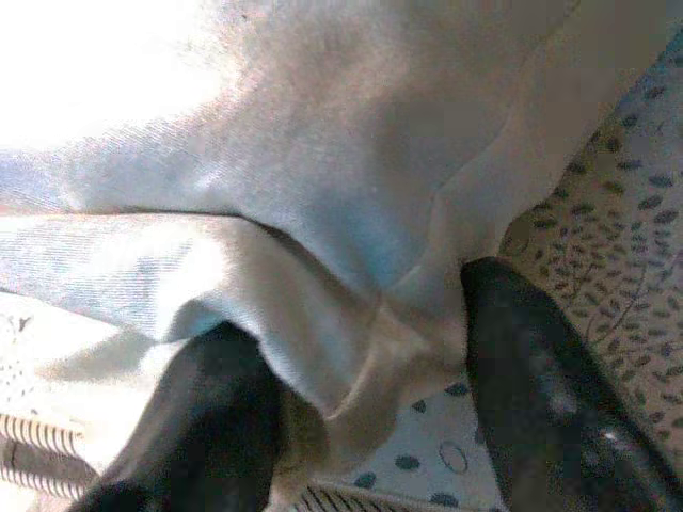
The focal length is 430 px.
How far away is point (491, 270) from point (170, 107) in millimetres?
64

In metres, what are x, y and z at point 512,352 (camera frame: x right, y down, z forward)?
(0.027, 0.016, 0.069)

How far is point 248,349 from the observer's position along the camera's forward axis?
6.7 cm

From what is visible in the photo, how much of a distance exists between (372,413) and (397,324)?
17mm

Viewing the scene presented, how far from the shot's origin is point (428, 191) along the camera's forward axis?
7.5cm

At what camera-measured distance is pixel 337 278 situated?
73 millimetres

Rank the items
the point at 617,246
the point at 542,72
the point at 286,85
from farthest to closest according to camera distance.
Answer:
1. the point at 617,246
2. the point at 542,72
3. the point at 286,85

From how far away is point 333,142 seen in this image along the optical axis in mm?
63

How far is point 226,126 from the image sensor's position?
0.064m

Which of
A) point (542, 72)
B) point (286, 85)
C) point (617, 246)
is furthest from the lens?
point (617, 246)

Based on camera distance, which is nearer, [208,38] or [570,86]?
[208,38]

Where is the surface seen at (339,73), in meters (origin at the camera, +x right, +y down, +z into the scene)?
(0.000, -0.026, 0.064)

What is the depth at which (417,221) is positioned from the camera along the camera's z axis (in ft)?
0.244

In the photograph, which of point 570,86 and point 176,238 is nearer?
point 176,238

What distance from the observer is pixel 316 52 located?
0.209 ft

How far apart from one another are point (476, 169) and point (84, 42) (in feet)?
0.242

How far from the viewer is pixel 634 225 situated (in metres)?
0.151

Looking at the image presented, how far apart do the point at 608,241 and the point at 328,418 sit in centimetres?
12.8

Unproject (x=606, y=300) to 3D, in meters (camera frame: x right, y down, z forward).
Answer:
(0.089, 0.017, 0.145)

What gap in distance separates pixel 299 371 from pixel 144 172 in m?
0.041

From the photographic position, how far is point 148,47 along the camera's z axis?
70mm

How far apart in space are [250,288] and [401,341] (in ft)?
0.100

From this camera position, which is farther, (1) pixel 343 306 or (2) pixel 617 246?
(2) pixel 617 246
